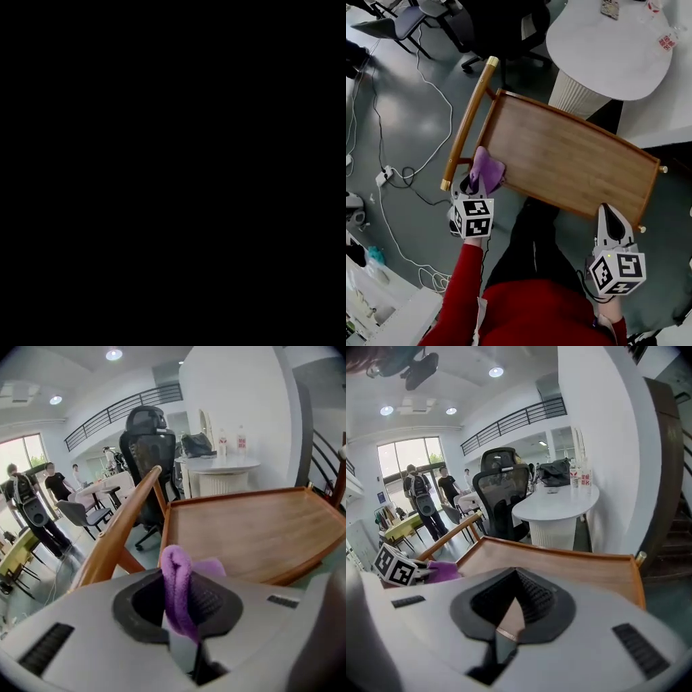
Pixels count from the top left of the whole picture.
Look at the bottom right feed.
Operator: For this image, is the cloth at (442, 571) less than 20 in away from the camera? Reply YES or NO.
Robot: YES.
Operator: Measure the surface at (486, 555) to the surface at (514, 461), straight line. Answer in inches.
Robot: 28.0 in.
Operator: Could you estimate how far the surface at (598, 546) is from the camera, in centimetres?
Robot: 71.6 cm.
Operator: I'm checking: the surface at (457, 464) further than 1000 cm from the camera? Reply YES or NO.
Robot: NO.
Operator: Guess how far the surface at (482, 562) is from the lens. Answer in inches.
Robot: 14.8 in.
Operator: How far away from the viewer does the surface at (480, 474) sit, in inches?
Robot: 24.9 in.
